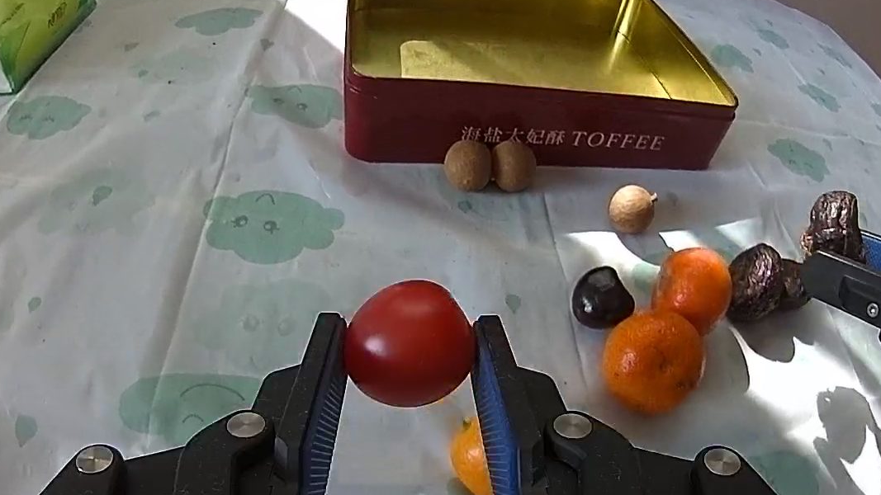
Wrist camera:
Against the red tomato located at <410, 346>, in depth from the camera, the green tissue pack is farther.
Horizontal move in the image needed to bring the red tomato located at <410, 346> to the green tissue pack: left.
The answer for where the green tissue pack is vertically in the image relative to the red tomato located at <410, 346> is up.
